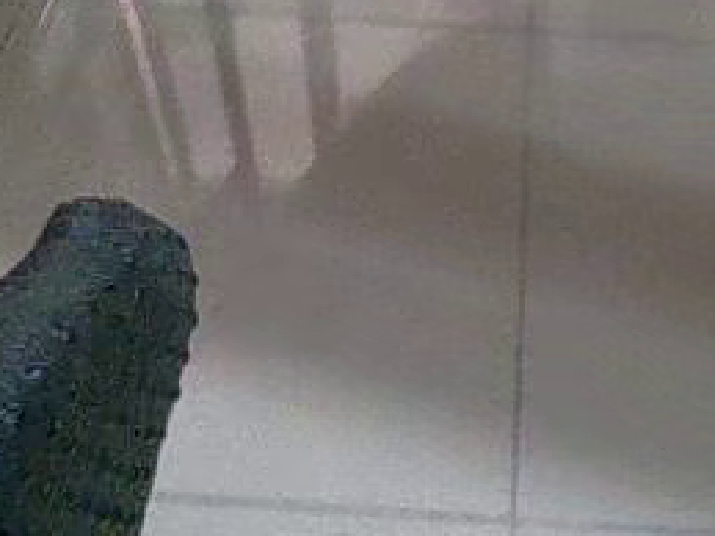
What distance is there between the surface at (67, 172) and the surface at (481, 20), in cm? 38.8 cm
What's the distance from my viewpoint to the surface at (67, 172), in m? 0.958 m
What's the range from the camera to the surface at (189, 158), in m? 0.955 m
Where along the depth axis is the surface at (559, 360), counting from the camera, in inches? 32.3 in
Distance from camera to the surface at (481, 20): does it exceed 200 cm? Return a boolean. False
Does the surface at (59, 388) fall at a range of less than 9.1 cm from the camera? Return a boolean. True
